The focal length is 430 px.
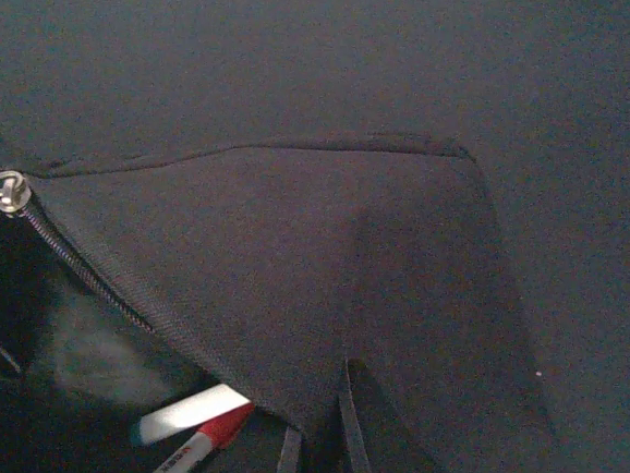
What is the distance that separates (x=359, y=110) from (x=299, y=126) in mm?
62

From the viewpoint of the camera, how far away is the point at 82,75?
1.543 feet

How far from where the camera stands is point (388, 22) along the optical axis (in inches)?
18.23

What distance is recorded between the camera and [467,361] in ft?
1.007

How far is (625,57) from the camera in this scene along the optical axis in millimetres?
431

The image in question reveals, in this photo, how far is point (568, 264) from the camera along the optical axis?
1.189 feet

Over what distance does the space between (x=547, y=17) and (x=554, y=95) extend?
10.0 cm

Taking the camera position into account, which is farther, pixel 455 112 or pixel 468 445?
pixel 455 112

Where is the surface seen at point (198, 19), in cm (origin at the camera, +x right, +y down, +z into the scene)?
(-13.4, -25.1, 48.6)

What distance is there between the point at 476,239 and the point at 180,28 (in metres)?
0.397

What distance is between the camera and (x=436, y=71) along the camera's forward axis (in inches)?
17.23

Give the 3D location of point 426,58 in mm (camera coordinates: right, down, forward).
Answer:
(117, -187, 444)

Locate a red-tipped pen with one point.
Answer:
(203,445)

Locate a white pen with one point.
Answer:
(184, 415)

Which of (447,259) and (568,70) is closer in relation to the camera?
(447,259)

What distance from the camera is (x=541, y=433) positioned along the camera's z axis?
30.8 centimetres

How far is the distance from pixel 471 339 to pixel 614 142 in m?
0.250

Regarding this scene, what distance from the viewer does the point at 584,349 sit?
0.340 meters

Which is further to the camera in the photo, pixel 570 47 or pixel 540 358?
pixel 570 47
